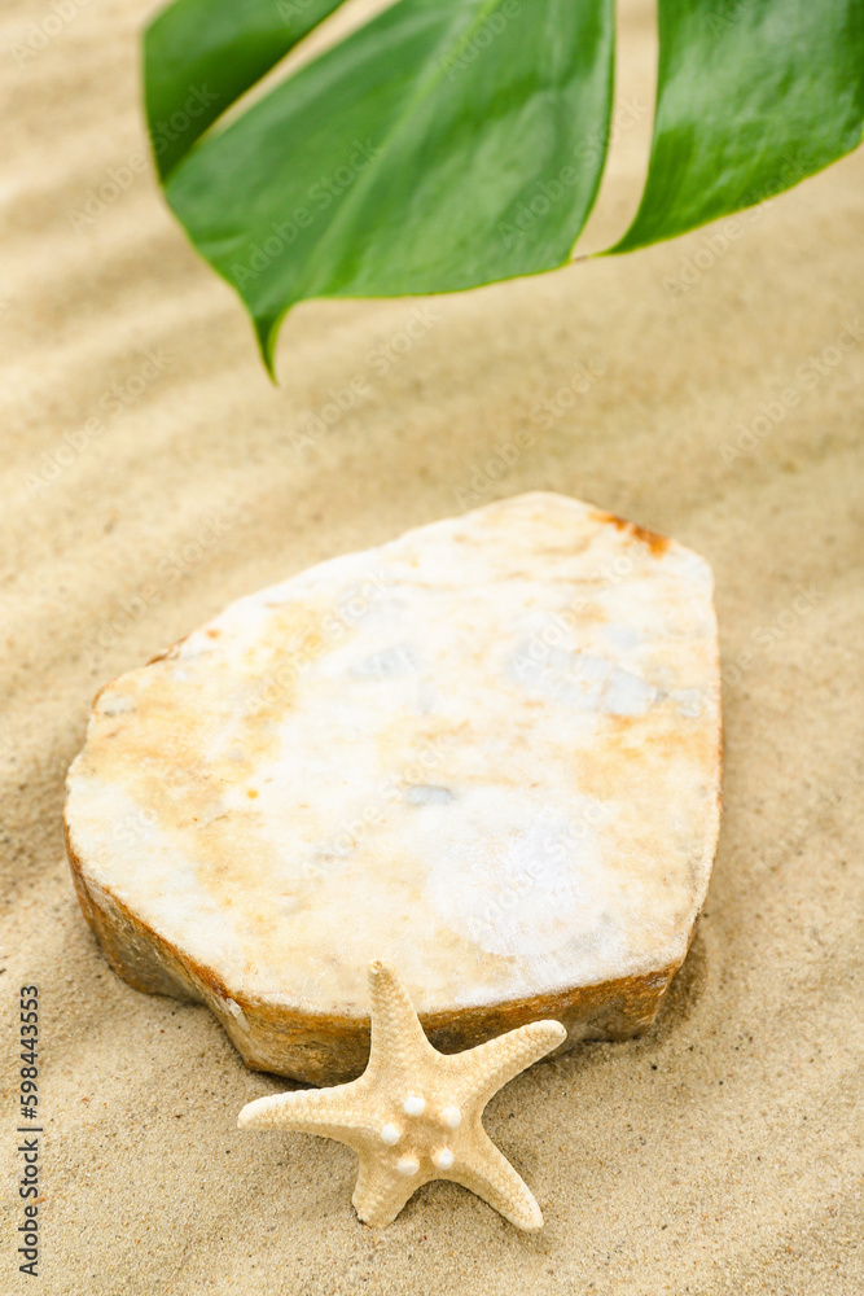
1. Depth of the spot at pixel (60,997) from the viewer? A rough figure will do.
31 centimetres
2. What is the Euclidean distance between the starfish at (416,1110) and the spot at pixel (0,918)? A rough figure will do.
12 centimetres
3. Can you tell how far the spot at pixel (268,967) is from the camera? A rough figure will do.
28 centimetres
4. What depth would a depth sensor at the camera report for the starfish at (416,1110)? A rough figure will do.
26 centimetres
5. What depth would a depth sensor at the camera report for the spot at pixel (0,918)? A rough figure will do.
32 centimetres
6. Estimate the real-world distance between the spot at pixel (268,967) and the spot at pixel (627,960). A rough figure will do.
7 centimetres
